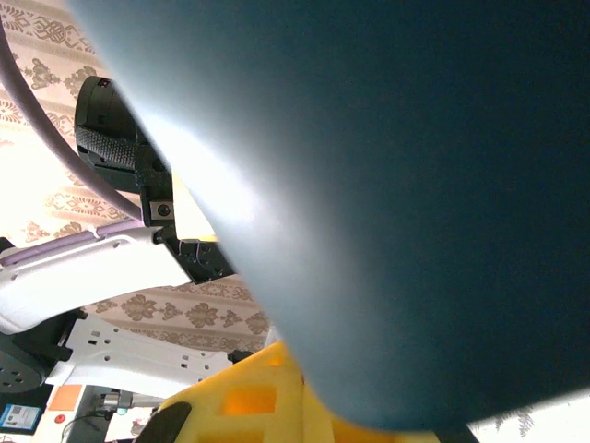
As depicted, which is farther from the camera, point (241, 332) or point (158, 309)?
point (241, 332)

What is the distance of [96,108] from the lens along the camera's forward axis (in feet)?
0.69

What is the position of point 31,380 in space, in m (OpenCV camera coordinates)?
(-0.256, 0.153, 0.343)

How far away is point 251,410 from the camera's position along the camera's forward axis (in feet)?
0.21

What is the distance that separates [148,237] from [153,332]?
607 millimetres

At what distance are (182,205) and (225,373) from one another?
55 millimetres

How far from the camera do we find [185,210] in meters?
0.11

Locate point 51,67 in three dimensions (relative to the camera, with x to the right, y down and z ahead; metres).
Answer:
(-0.398, -0.247, 0.574)

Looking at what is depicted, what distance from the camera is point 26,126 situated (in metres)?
0.60

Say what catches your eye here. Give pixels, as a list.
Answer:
- box [415,185]

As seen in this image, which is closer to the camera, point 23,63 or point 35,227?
point 23,63

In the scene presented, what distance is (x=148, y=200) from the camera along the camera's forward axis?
0.567 ft

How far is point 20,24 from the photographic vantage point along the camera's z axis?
1.791 ft

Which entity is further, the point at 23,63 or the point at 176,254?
the point at 23,63

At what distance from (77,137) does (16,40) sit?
0.51 meters

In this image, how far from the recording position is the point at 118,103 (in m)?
0.21

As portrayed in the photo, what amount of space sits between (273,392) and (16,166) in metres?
0.75

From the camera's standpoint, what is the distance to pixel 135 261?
0.28m
